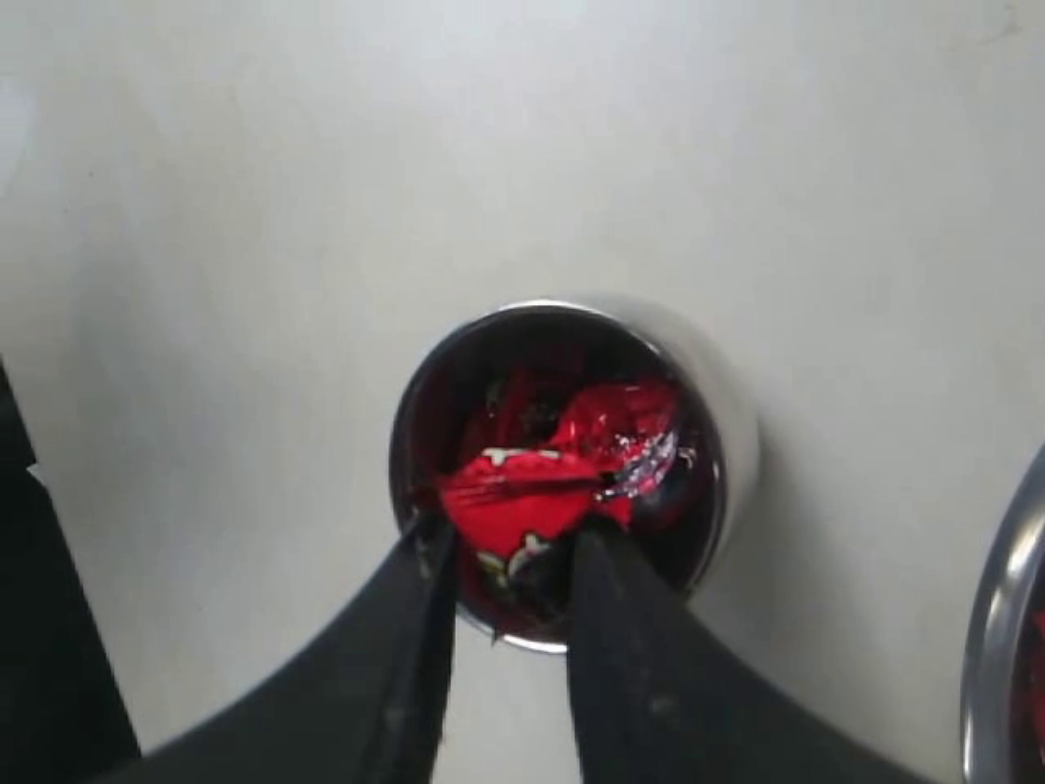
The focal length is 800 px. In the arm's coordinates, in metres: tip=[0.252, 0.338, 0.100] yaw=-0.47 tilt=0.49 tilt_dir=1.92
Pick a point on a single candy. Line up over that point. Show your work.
Single candy: at (523, 489)
Going straight down, the gripper lands at: (517, 571)
Offset right in the image ≈ 0.001 m
Offset up in the image ≈ 0.012 m
Image right, in the arm's axes = (cos(yaw), sin(yaw)) = (cos(-0.47), sin(-0.47)) = (0.892, -0.453)
Image up, in the arm's axes = (-sin(yaw), cos(yaw)) = (0.453, 0.892)
Move = offset right × image right + offset up × image up = 0.001 × (0.892, -0.453) + 0.012 × (0.453, 0.892) = (0.006, 0.010) m
Target = tip + move = (0.252, 0.338) + (0.006, 0.010) = (0.258, 0.348) m
Length of the move = √(0.006² + 0.010²) = 0.012 m
Lined up already (within 0.02 m)? 0.012 < 0.02, so yes
